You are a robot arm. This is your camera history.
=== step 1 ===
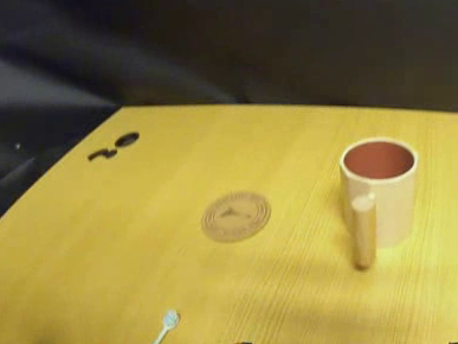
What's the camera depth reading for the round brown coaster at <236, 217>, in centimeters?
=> 47.5 centimetres
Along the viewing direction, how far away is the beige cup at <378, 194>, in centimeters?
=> 32.7 centimetres
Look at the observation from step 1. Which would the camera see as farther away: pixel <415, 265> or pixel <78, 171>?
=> pixel <78, 171>
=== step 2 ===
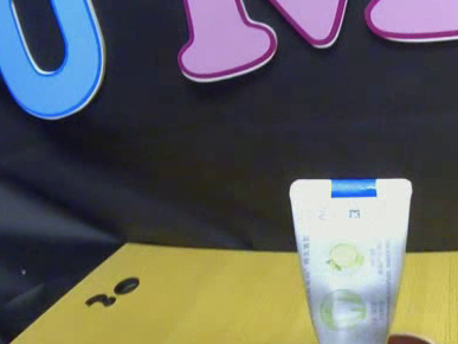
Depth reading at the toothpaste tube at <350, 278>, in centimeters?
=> 10.3 centimetres
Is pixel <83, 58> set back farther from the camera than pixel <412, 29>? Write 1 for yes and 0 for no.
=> 1
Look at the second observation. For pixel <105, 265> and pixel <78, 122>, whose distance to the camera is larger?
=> pixel <105, 265>
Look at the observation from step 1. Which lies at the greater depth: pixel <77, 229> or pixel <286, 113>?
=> pixel <286, 113>
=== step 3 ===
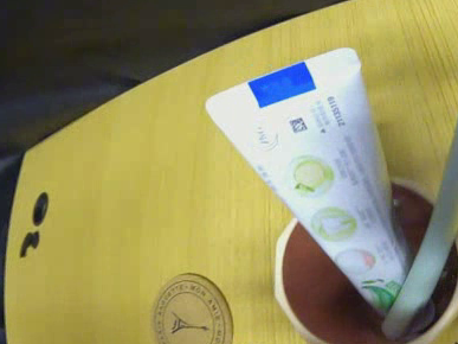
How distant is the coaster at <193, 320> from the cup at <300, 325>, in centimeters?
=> 17.2 centimetres
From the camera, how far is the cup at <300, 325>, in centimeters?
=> 13.8 centimetres
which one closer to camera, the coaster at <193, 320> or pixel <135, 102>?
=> the coaster at <193, 320>
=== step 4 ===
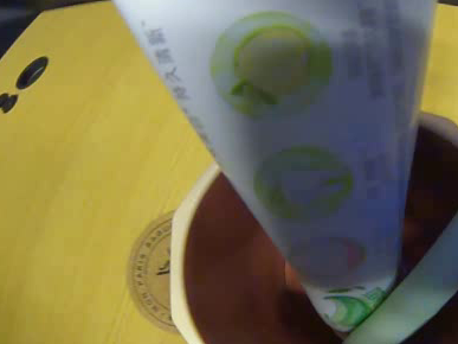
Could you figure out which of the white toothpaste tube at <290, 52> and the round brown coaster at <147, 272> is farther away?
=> the round brown coaster
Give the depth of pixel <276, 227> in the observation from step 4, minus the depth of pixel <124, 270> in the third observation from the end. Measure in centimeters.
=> -64.5 centimetres
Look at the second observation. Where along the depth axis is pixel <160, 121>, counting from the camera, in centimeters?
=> 49.8 centimetres
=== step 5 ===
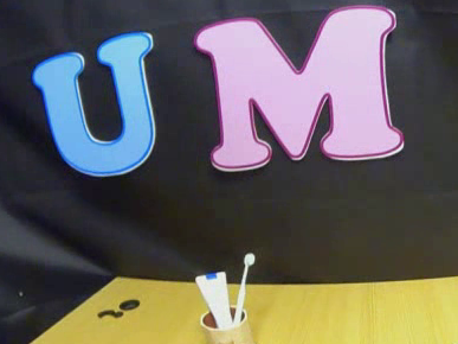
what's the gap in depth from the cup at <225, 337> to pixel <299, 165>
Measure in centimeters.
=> 13.8 centimetres
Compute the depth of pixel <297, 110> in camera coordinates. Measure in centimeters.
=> 66.3 centimetres
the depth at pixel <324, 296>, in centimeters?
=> 76.0 centimetres
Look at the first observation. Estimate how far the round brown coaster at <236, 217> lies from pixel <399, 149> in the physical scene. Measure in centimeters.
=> 22.0 centimetres
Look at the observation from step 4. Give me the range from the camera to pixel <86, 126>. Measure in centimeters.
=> 35.0 centimetres
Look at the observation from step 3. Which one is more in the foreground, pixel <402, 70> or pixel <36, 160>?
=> pixel <402, 70>
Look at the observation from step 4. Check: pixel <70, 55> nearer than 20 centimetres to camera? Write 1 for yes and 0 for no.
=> 0
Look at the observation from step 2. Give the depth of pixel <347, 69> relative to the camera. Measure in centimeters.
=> 35.2 centimetres
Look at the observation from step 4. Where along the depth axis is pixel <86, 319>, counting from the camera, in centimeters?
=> 25.0 centimetres
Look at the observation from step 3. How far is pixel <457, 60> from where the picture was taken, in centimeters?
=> 23.6 centimetres
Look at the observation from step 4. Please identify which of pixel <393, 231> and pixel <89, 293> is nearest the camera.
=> pixel <393, 231>
